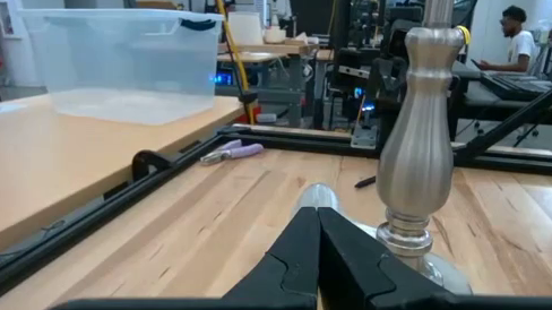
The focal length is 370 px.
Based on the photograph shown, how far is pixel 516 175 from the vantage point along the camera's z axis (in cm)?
59.9

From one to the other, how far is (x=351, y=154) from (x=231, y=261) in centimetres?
34.9

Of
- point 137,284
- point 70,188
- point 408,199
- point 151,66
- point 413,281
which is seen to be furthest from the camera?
point 151,66

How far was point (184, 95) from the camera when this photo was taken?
836 millimetres

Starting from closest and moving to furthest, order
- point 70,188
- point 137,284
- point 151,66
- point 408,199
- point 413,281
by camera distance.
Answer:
point 413,281 → point 408,199 → point 137,284 → point 70,188 → point 151,66

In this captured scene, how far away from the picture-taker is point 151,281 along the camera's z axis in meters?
0.366

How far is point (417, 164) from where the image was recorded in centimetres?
24.8

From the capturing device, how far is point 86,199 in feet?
1.655

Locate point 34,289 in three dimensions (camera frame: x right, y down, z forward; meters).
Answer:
(-0.231, 0.128, 0.353)

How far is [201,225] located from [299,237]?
0.396 meters

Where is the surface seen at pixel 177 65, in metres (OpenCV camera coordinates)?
(-0.211, -0.192, 0.793)

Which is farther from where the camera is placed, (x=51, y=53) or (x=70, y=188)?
(x=51, y=53)

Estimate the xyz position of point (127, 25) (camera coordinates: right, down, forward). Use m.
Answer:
(-0.298, -0.260, 0.747)

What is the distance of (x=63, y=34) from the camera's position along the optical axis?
2.641ft

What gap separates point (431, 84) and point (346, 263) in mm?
204

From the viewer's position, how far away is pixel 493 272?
0.373 m

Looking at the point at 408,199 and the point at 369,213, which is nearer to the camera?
the point at 408,199

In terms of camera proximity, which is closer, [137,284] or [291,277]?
[291,277]

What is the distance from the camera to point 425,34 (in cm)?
23.4

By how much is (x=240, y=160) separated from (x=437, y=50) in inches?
18.51

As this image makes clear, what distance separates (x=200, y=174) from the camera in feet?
1.989

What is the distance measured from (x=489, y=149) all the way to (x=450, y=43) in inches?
19.91

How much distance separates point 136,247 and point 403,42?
1.562 ft
